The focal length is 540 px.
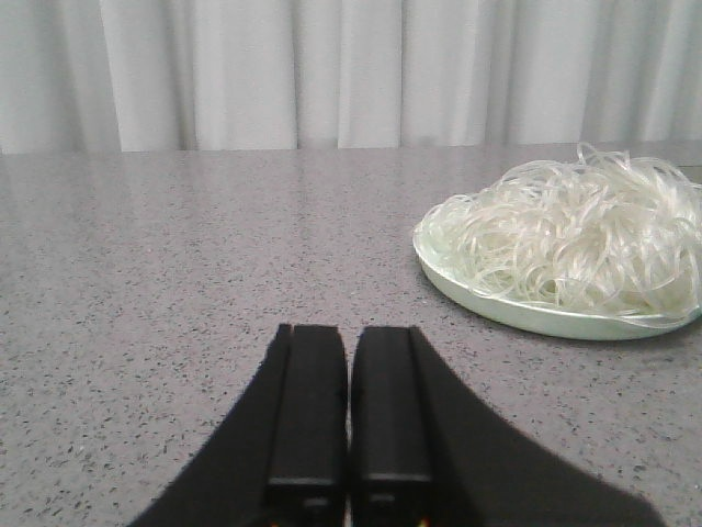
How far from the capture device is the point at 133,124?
2.216 feet

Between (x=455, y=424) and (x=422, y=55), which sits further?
(x=422, y=55)

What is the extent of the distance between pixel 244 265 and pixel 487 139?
0.461 meters

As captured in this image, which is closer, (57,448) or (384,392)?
(384,392)

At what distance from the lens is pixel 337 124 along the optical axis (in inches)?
27.33

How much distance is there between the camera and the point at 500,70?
2.307 ft

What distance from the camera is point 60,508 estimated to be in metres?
0.187

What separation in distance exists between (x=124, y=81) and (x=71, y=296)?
15.98 inches

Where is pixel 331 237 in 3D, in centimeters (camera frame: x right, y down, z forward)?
(-1.6, -0.1, 41.7)

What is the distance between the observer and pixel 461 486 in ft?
0.215

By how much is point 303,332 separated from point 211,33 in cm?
60.9

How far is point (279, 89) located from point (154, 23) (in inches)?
6.44

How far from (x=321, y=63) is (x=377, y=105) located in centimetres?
8.8

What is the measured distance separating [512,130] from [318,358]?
694 millimetres

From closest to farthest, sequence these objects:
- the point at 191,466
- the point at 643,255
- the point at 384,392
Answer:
the point at 191,466 < the point at 384,392 < the point at 643,255

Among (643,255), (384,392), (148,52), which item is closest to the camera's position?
(384,392)

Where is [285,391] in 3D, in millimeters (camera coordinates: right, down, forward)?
(-11, 26, 91)

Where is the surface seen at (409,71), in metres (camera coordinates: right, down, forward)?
(0.074, -0.214, 0.692)

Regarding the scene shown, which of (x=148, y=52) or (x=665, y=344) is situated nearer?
(x=665, y=344)

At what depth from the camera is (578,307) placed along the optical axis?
0.276 metres

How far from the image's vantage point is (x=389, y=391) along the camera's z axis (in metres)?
0.094

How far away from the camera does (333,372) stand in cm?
9.7

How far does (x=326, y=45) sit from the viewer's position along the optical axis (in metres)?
0.665
